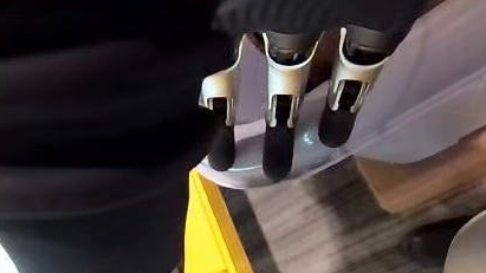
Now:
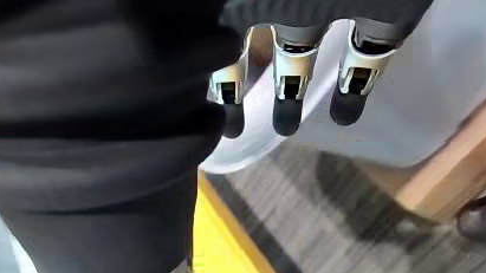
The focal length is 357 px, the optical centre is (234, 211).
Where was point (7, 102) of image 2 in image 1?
on the gripper
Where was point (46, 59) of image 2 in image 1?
on the gripper
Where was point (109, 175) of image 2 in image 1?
on the gripper
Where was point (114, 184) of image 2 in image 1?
on the gripper
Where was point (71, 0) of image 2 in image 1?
on the gripper
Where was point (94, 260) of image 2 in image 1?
on the gripper
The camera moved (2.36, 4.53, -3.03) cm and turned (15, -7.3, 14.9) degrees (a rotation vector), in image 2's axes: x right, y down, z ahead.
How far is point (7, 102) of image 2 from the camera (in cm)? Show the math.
In image 1: it moves with the camera, so can't triangulate
Estimated depth ≈ 4.8 cm
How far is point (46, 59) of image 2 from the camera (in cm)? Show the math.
In image 1: it moves with the camera, so can't triangulate
Estimated depth ≈ 4.6 cm
